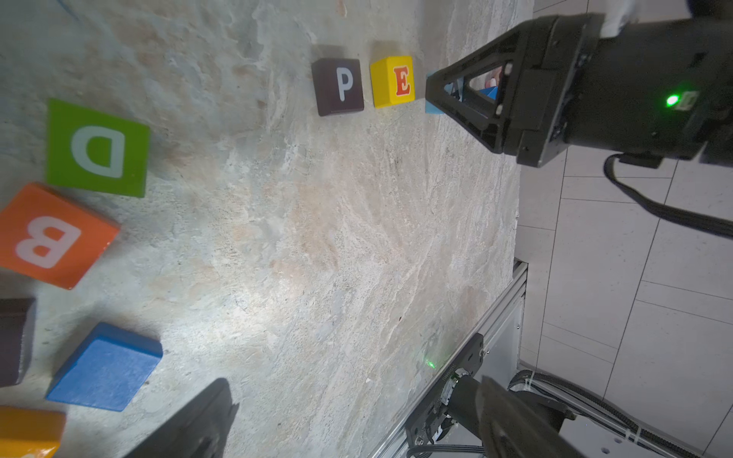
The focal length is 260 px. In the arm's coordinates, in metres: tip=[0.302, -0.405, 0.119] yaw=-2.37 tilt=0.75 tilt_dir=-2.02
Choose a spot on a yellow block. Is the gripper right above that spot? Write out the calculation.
Yellow block: pixel (393, 78)
Spot straight below the gripper: (253, 293)
Offset right in the image ≈ 0.100 m
Offset up in the image ≈ 0.134 m
Image right, in the arm's axes = (cos(yaw), sin(yaw)) = (cos(-2.37), sin(-2.37)) = (-0.717, -0.697)
Image up, in the arm's axes = (-sin(yaw), cos(yaw)) = (0.697, -0.717)
Move = offset right × image right + offset up × image up = 0.100 × (-0.717, -0.697) + 0.134 × (0.697, -0.717) = (0.022, -0.166) m
New position = tip + move = (0.302, -0.405) + (0.022, -0.166) = (0.324, -0.571) m
Distance to move = √(0.022² + (-0.166)²) = 0.167 m
Lined up (within 0.02 m)? 0.167 ≥ 0.02, so no
